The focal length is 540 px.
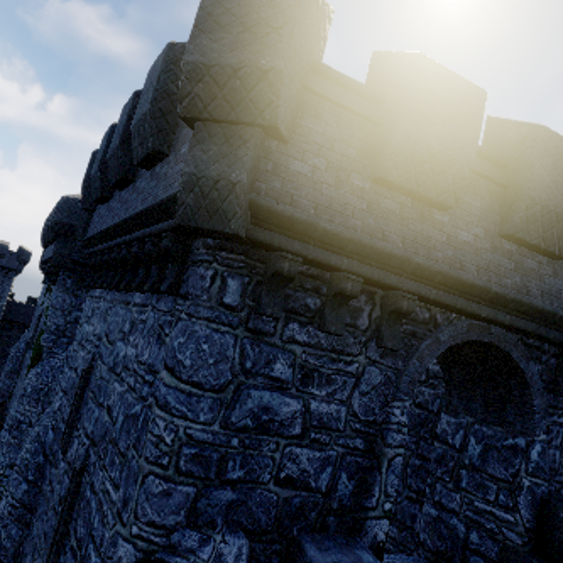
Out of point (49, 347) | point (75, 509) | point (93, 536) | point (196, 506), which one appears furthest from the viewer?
point (49, 347)

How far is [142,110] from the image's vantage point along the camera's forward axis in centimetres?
866

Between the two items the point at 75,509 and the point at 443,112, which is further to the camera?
the point at 75,509

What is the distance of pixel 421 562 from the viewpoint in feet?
34.9

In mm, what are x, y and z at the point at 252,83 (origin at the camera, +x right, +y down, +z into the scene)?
(-337, -2366, 6275)

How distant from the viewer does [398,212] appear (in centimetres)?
759

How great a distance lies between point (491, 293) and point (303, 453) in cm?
376

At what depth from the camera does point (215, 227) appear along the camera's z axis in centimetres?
652

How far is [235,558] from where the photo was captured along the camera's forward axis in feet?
22.2

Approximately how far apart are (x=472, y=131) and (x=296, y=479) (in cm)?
539

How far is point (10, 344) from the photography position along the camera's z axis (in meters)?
72.1

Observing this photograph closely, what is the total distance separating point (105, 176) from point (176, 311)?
6764 mm

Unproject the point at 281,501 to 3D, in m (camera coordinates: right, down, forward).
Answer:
(0.01, 2.85, 7.33)

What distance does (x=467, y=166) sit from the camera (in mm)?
7529

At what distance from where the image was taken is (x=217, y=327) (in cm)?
692

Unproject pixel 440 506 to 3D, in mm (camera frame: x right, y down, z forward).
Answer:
(3088, 4310, 10808)

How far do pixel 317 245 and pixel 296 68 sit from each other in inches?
89.0

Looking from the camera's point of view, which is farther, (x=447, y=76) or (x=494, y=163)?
(x=494, y=163)

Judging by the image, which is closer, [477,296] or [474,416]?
[477,296]

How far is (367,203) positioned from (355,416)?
3.03 metres

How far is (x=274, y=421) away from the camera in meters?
7.27

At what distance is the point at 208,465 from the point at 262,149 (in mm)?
3968

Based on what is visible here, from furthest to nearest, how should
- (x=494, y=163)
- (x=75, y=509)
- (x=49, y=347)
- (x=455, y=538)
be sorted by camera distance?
(x=49, y=347)
(x=455, y=538)
(x=75, y=509)
(x=494, y=163)
